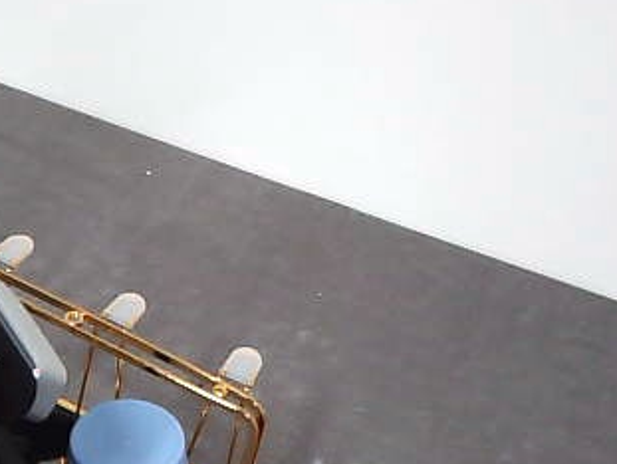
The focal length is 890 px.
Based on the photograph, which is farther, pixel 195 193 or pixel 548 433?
pixel 195 193

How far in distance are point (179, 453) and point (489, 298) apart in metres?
0.541

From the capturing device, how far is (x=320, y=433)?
2.162 feet

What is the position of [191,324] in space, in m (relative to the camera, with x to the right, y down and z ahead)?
(-0.094, 0.074, 0.713)

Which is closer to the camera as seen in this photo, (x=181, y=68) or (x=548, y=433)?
(x=548, y=433)

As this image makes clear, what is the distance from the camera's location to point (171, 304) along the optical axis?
0.726 meters

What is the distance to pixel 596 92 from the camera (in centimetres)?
76.9

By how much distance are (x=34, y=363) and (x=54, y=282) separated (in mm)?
426

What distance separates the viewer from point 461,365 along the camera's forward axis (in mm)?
748

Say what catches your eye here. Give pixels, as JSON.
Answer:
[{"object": "rack", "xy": [235, 459]}]

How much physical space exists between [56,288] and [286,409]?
21.1 centimetres

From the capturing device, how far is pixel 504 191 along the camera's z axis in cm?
84.2

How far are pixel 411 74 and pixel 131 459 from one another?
55.1 centimetres

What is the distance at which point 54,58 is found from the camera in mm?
887

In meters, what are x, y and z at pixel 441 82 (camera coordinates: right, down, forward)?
(0.112, -0.127, 0.799)

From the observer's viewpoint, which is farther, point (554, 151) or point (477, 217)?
point (477, 217)

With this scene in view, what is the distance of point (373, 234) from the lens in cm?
86.1

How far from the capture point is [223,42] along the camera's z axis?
831mm
